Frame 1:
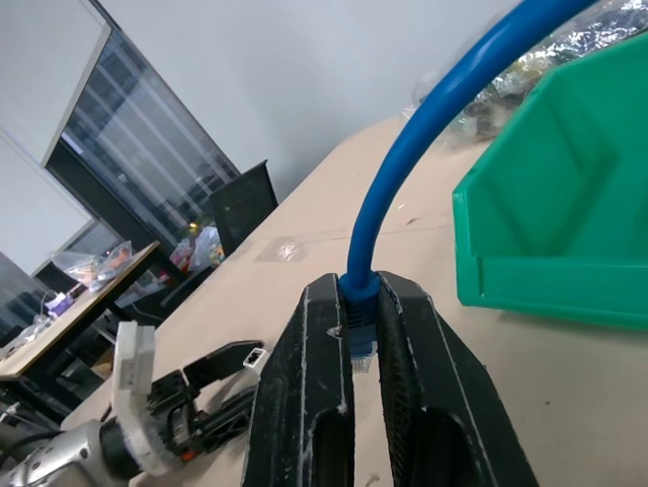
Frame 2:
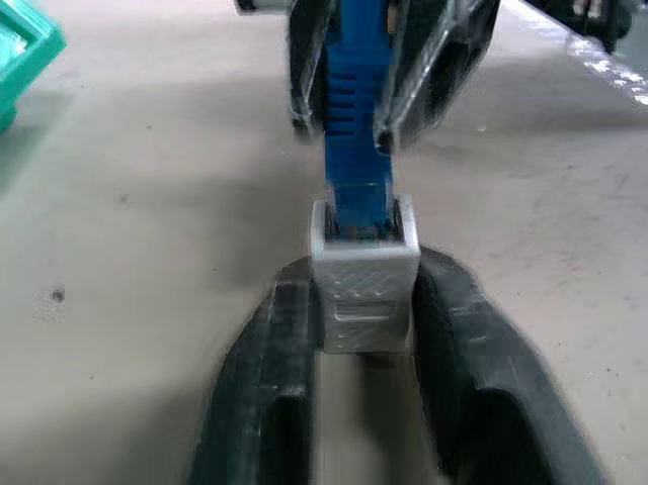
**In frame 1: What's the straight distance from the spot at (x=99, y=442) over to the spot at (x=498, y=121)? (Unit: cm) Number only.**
45.3

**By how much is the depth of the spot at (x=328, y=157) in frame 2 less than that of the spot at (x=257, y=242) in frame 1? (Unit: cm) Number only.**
61.7

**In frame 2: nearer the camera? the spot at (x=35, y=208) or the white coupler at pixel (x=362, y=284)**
white coupler at pixel (x=362, y=284)

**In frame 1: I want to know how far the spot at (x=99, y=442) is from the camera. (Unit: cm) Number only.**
29.1

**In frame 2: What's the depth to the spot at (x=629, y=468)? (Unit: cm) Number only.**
7.2

